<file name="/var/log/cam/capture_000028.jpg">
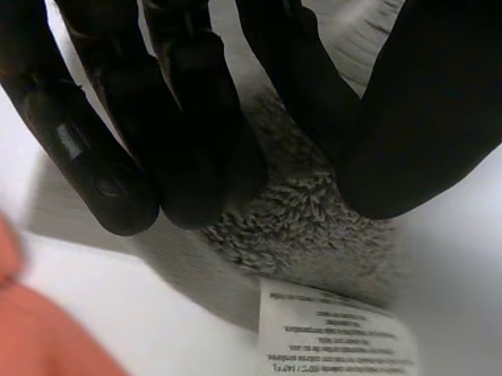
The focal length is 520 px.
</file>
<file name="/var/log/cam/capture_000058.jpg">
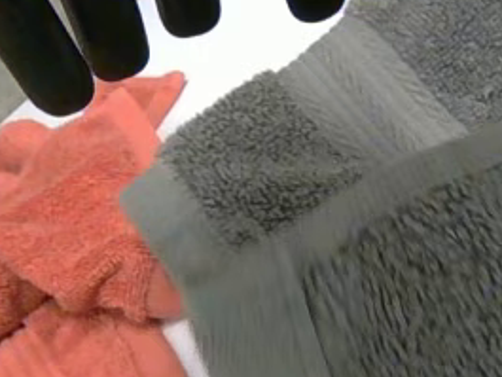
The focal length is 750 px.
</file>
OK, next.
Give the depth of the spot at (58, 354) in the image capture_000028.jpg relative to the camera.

26.9 cm

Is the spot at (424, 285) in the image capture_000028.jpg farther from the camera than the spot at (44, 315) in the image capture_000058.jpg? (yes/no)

No

